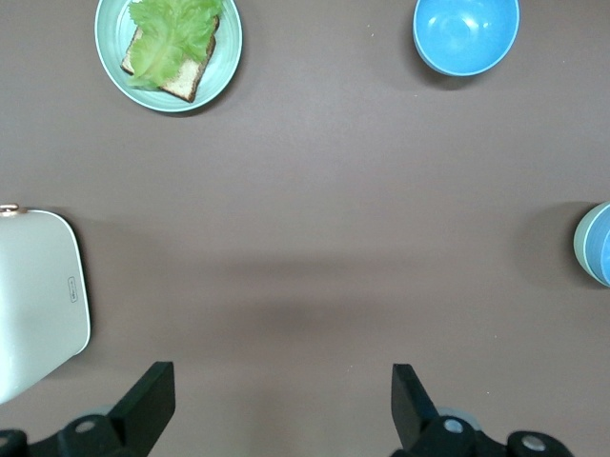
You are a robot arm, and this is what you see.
Depth of the spot at (484, 422) from the viewer? Tell me briefly. Answer: That's 611 millimetres.
Please report the distance between the lens and the spot at (415, 440). Tell me briefly. Answer: The depth is 112 millimetres.
Estimate the distance from the camera to the spot at (148, 325). Tell me briefly. Answer: The spot at (148, 325) sits about 589 millimetres away.
In this photo, does the spot at (504, 155) lie less than 240 millimetres from the point the shot was taken from? (yes/no) Answer: no
What distance is the spot at (258, 258) from the camera at? Tell me briefly. Answer: I'd estimate 568 millimetres.
Guess how far the spot at (111, 321) is from the lens. Tell me briefly. Answer: About 588 millimetres from the camera.
How far apart are the spot at (148, 325) and the spot at (484, 422) in real space, point to point? Tell me briefly. Answer: That's roughly 577 millimetres.
Length of the straight line joining the spot at (504, 155) and the spot at (258, 258)? Tell me briefly. Answer: Estimated: 395 millimetres.
